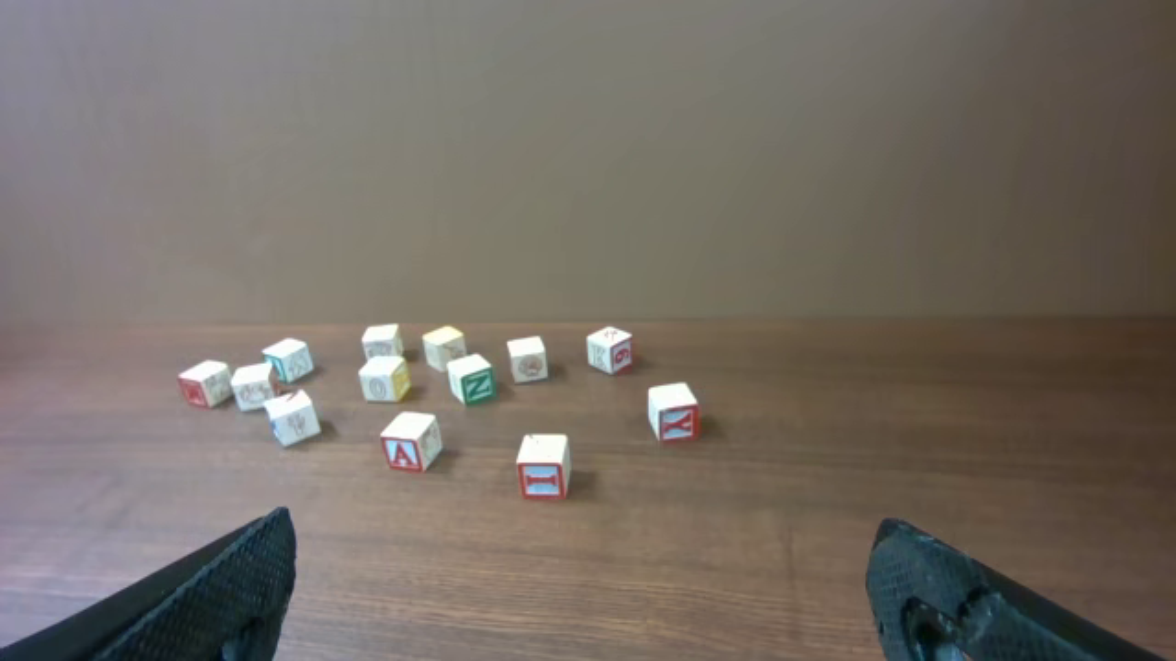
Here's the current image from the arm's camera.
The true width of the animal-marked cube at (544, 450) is 1.3 inches.
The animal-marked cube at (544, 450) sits 15.1 inches from the camera.
